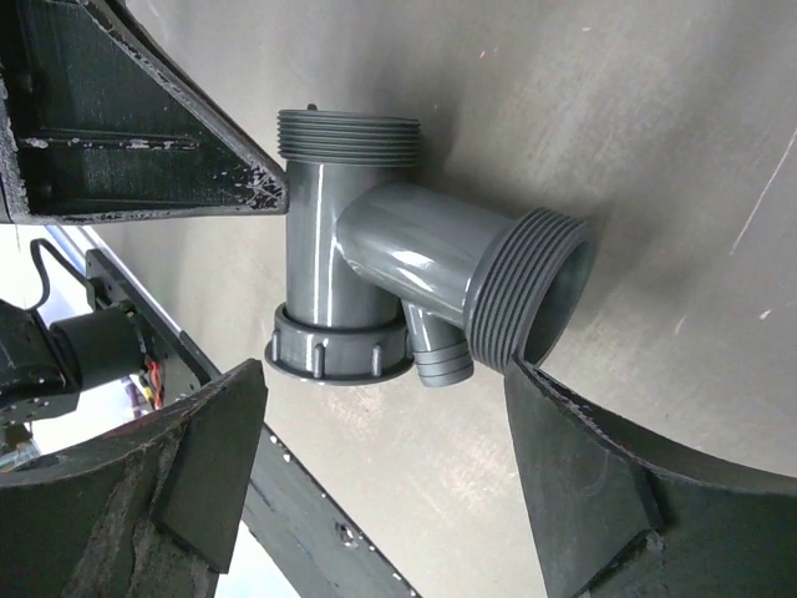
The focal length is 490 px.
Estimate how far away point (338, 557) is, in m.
0.340
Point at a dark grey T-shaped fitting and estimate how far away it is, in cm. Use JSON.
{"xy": [486, 283], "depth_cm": 14.9}
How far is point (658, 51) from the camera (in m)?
0.151
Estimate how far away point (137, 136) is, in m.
0.149
